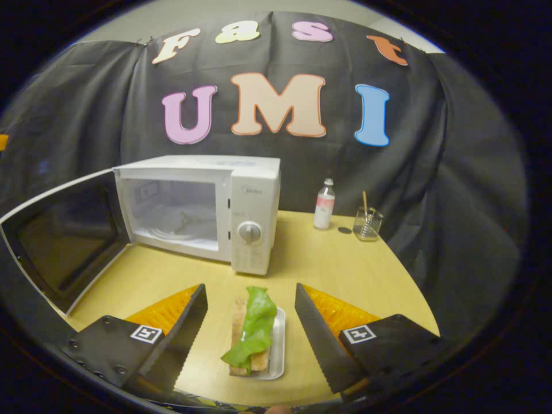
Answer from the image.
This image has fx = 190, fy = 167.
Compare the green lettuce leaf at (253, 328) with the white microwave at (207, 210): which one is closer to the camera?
green lettuce leaf
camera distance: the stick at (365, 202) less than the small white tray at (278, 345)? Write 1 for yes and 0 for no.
0
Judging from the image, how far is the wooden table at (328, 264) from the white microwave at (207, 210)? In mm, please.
433
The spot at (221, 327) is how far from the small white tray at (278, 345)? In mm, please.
109
